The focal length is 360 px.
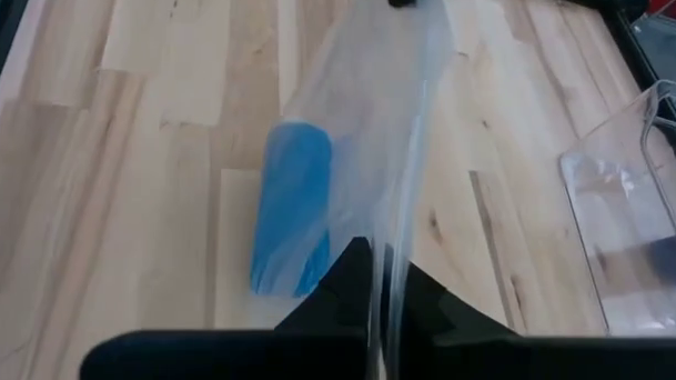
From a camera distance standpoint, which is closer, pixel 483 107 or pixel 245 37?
pixel 245 37

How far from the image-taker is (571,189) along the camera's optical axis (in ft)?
1.24

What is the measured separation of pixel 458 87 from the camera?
38.7cm

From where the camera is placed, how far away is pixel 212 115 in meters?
0.28

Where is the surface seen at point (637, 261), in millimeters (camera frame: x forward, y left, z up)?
(366, -309, -74)

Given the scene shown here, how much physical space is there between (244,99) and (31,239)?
167 millimetres

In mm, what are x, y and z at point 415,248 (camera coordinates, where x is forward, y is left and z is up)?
(286, -62, -46)

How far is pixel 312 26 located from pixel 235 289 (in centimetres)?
25.8

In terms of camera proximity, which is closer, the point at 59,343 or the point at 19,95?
the point at 59,343

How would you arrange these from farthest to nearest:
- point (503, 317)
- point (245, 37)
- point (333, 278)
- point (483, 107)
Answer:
point (483, 107) → point (245, 37) → point (503, 317) → point (333, 278)

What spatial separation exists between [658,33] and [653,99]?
3393mm

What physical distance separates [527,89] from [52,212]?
0.47m

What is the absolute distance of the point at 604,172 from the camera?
0.37 m

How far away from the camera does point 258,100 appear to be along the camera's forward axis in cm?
29.4

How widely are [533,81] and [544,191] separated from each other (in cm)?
15.7

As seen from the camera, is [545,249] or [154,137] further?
[545,249]

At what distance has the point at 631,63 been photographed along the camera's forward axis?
54.3cm

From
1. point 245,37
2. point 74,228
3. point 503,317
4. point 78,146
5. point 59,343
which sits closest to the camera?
point 59,343

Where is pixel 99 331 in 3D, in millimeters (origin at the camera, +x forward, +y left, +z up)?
(196, 132, -78)

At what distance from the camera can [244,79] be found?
0.981 ft

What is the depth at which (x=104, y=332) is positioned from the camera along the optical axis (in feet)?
0.65

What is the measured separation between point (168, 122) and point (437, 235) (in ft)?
0.74

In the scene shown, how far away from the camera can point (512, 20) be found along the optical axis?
1.583ft
